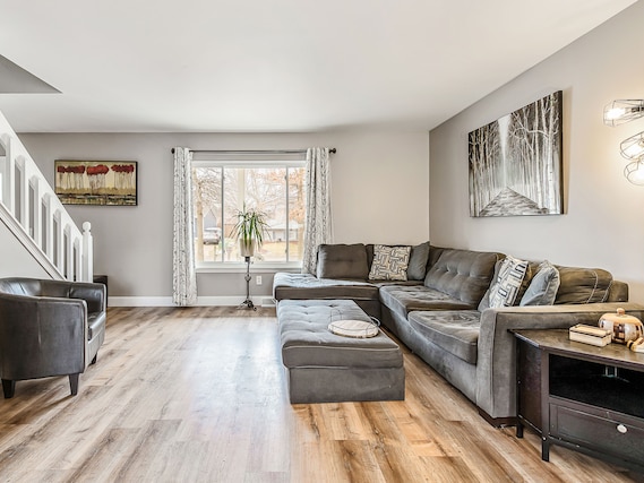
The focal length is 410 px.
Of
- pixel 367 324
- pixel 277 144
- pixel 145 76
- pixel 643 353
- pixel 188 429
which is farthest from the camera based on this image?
pixel 277 144

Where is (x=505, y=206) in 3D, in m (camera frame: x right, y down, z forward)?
(1.68, -0.32, 3.79)

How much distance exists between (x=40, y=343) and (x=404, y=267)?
383 cm

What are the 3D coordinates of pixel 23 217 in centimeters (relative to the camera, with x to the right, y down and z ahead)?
(-250, -20, 331)

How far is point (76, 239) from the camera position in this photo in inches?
166

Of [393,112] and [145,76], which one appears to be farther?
[393,112]

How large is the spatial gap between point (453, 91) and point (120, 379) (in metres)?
3.90

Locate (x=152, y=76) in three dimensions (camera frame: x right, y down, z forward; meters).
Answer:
(-1.48, -1.44, 3.48)

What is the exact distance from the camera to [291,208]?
5.86m

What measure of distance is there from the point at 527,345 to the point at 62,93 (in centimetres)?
452

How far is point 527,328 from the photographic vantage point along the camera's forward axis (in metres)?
2.26

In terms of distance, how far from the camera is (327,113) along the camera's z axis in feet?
15.5

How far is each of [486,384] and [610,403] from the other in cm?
58

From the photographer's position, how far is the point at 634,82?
2.49 metres

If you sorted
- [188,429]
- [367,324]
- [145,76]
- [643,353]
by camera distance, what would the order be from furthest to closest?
1. [145,76]
2. [367,324]
3. [188,429]
4. [643,353]

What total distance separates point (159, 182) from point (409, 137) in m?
3.60

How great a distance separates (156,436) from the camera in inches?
86.1

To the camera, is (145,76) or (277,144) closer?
(145,76)

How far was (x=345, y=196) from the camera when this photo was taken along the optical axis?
19.0 ft

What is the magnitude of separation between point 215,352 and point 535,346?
2.64 metres

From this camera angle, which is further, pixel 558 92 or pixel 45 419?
pixel 558 92

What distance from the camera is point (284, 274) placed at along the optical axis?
532 cm

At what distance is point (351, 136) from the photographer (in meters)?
5.76
